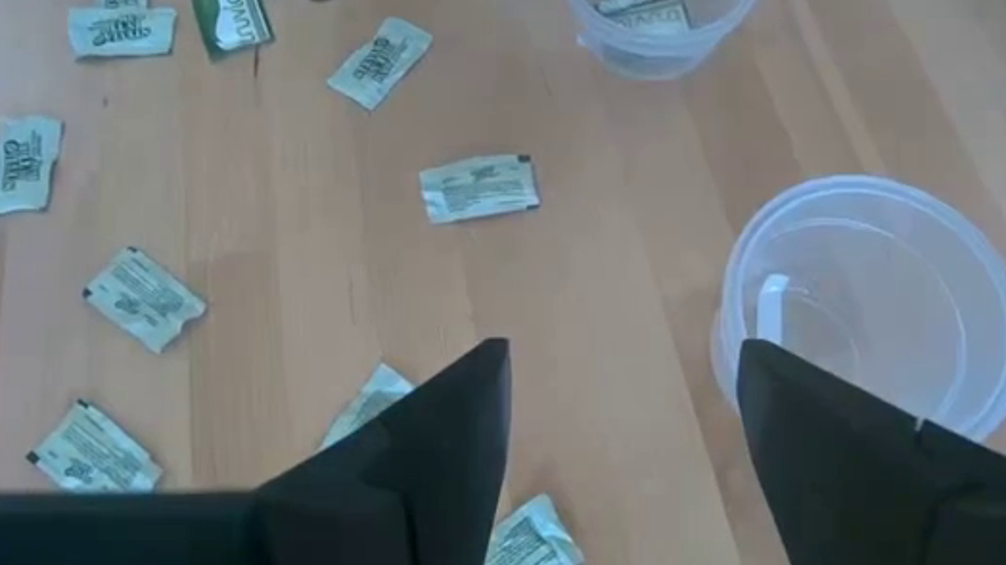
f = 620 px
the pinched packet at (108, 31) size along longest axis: 63 millimetres.
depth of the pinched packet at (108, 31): 372 millimetres.
